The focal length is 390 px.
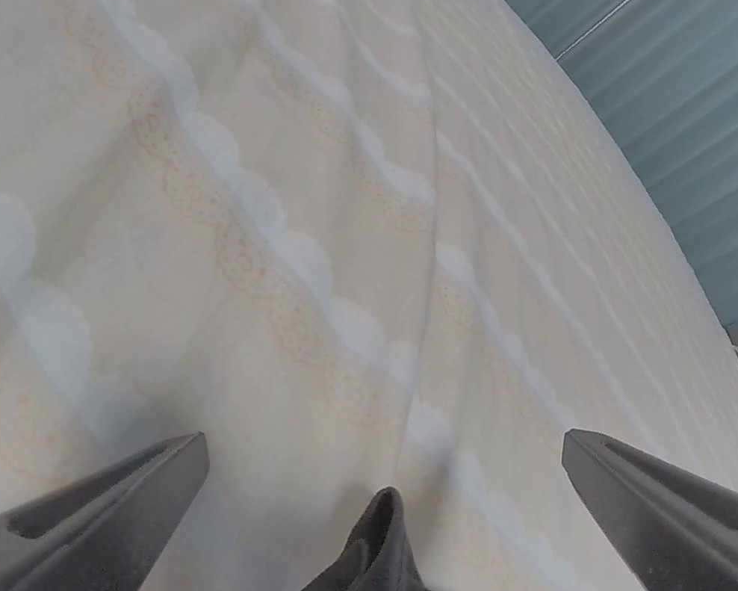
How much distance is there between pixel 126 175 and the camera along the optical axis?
0.345 ft

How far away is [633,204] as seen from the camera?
0.652m

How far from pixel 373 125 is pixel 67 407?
18.0 cm

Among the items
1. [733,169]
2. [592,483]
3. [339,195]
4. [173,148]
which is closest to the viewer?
[592,483]

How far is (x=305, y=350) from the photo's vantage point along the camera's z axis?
0.124 meters

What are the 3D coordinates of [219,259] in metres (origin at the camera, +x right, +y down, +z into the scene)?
(-0.047, -0.011, 0.117)

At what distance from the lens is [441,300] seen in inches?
6.83

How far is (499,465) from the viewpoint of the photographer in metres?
0.158

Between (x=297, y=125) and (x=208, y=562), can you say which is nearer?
(x=208, y=562)

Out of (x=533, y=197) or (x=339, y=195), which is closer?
(x=339, y=195)

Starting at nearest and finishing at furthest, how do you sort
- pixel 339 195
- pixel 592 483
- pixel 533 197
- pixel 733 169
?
pixel 592 483 < pixel 339 195 < pixel 533 197 < pixel 733 169

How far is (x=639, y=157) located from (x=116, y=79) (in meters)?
1.564

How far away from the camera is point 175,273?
0.107 meters

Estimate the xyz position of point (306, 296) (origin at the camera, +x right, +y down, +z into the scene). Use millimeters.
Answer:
(-21, 1, 131)

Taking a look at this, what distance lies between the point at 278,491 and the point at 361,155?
0.471ft

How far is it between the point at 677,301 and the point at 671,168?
902mm

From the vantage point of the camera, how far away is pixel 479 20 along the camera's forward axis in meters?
0.516

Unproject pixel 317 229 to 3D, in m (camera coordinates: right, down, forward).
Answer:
(-0.019, -0.024, 0.144)

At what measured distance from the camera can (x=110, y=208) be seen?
99 mm

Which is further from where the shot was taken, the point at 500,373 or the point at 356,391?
the point at 500,373

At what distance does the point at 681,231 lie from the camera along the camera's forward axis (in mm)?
1210

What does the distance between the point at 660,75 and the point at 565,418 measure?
1430 millimetres

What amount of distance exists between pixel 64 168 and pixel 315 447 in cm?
11.1
